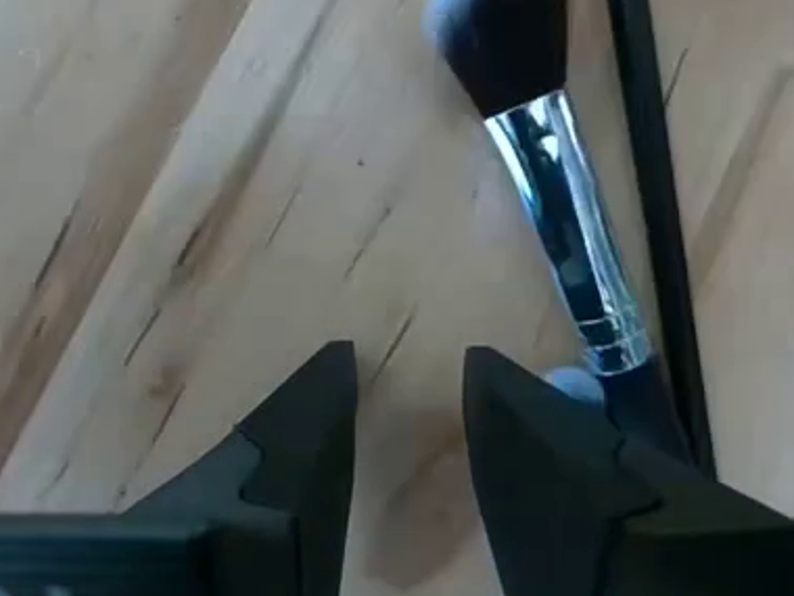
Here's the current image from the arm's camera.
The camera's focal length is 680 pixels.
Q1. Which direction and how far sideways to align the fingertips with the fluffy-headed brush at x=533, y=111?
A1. right by 14 millimetres

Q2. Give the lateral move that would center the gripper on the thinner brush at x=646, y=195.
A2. right by 33 millimetres

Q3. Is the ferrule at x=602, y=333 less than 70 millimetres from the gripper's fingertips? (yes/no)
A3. yes

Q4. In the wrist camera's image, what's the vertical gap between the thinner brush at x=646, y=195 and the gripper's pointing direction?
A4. up by 31 millimetres

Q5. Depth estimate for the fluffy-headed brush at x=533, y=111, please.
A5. 95 millimetres

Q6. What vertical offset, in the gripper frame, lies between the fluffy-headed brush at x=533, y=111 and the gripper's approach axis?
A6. up by 43 millimetres

